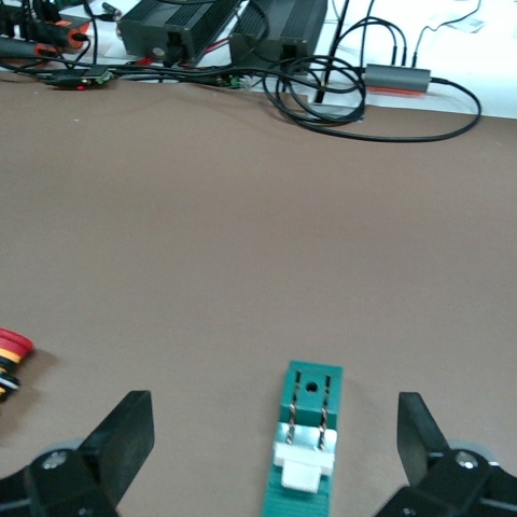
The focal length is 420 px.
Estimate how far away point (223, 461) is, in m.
0.308
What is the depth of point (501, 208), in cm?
46.6
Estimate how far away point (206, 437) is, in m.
0.319
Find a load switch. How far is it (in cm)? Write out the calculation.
Pixel: (307, 430)
Opposite edges: (274, 438), (336, 444)
Size in the image = sqrt((336 - 274)^2 + (444 - 438)^2) = 62 px
Physical size ≈ 4.3 cm
Depth = focal length * physical size / size in the image = 420 * 4.3 / 62 = 29.1 cm
